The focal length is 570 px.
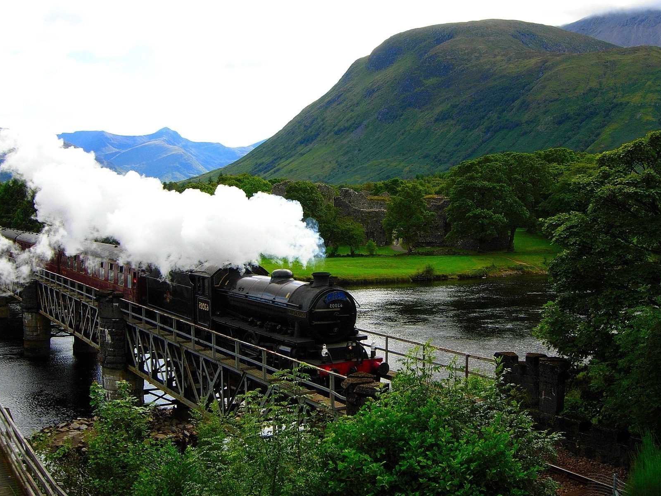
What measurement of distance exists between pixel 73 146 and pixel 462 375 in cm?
2937

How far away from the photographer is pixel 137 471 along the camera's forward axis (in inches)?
466

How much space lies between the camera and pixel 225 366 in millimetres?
18574

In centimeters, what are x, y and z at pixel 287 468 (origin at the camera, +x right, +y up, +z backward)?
(-69, -354, -913)

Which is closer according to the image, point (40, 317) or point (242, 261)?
point (242, 261)

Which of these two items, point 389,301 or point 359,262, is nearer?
point 389,301

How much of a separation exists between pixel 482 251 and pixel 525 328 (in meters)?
38.5

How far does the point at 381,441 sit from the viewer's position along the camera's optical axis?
8559mm

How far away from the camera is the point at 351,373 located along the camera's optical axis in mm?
16988

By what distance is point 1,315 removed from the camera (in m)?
49.1

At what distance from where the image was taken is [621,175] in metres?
18.0

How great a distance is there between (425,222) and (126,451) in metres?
67.7

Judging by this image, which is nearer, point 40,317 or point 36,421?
point 36,421

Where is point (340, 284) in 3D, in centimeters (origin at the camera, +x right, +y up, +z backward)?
(100, -375, -5898)

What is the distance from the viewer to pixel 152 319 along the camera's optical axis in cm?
2673

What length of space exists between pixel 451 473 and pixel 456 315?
1454 inches

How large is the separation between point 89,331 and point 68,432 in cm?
921

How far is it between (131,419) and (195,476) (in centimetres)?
405

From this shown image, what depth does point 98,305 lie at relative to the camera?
1054 inches

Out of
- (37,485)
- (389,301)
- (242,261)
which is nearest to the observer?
(37,485)

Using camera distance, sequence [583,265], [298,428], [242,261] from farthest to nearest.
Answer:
[242,261] > [583,265] > [298,428]

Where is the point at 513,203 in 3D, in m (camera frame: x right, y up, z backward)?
(23.87, 5.83, -74.39)

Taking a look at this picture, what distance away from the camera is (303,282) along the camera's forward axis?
18.2 m
